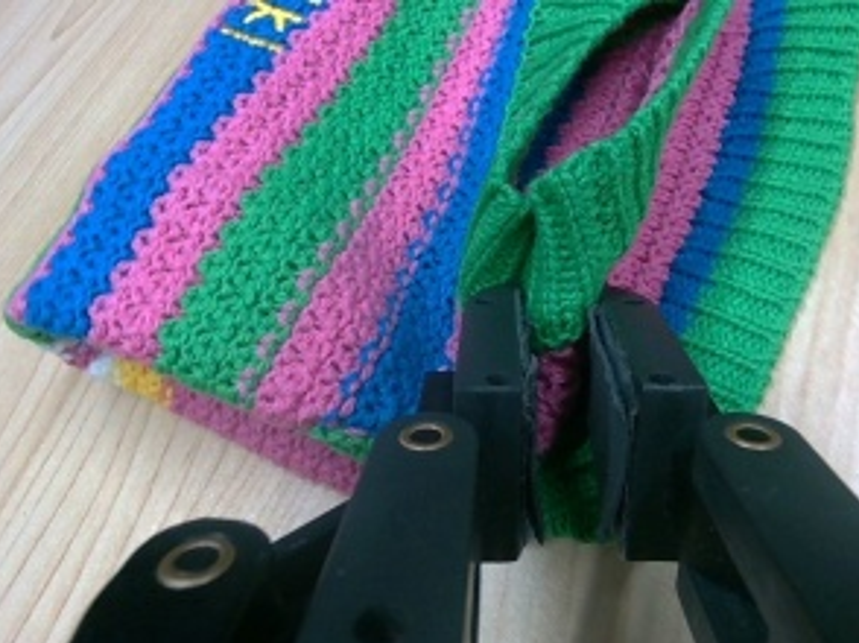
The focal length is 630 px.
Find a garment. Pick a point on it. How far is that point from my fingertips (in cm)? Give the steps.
Where the fingertips would meet: pixel (566, 387), depth ≈ 11.2 cm
Garment: pixel (392, 153), depth ≈ 11.5 cm
Ahead = object depth - fingertip depth = 11.5 - 11.2 = 0.3 cm
Right of the fingertips ≈ -3.1 cm
Down from the fingertips ≈ -4.2 cm
Straight-line distance = sqrt(ahead^2 + right^2 + down^2) = sqrt(0.3^2 + (-3.1)^2 + (-4.2)^2) = 5.2 cm
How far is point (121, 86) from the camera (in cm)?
18.1
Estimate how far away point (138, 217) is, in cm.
10.3
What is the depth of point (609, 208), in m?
0.10
